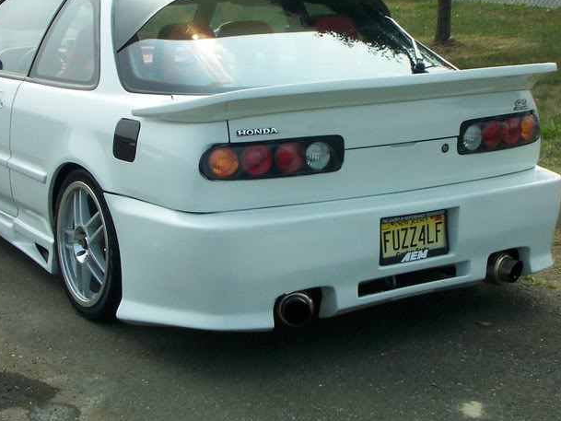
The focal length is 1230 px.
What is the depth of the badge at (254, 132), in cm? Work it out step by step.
Endpoints: (235, 133), (278, 130)
Physical span ≈ 13.8 cm
Apparent span = sqrt((278 - 235)^2 + (133 - 130)^2) = 43 px
Distance from the camera = focal length * physical span / apparent span = 1230 * 13.8 / 43 = 394.7 cm
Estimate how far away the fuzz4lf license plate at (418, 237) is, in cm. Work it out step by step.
Endpoints: (379, 242), (448, 233)
Physical span ≈ 24.0 cm
Apparent span = sqrt((448 - 379)^2 + (242 - 233)^2) = 70 px
Distance from the camera = focal length * physical span / apparent span = 1230 * 24.0 / 70 = 421.7 cm
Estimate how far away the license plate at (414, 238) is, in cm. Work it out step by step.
Endpoints: (379, 242), (448, 232)
Physical span ≈ 24.0 cm
Apparent span = sqrt((448 - 379)^2 + (242 - 232)^2) = 70 px
Distance from the camera = focal length * physical span / apparent span = 1230 * 24.0 / 70 = 421.7 cm
